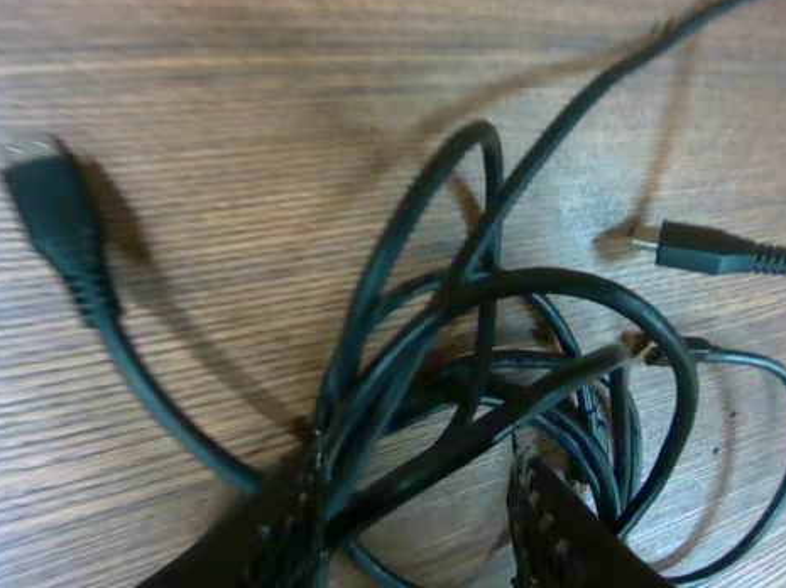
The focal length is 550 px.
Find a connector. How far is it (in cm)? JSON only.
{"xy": [43, 174], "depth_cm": 11.8}
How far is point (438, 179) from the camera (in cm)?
16.4
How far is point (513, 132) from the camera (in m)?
0.18
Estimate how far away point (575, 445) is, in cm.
19.2
